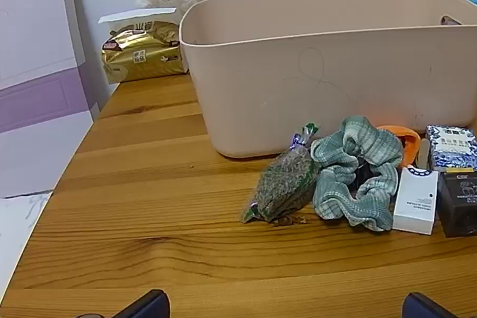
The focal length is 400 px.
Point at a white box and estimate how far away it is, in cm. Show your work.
Pixel: (415, 200)
Edges: (396, 195), (436, 203)
Span in pixels = sqrt((436 - 396)^2 + (203 - 195)^2) = 41 px
Real span: about 3.2 cm
Depth = focal length * real span / span in pixels = 400 * 3.2 / 41 = 31.2 cm
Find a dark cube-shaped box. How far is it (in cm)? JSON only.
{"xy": [466, 203], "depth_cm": 26.2}
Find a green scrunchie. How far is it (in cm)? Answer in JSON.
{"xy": [356, 174], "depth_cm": 31.5}
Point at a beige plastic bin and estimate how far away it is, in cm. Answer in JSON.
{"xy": [340, 78], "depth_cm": 31.3}
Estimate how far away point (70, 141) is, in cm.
73.8
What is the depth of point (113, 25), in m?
0.54
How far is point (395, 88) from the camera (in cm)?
32.7
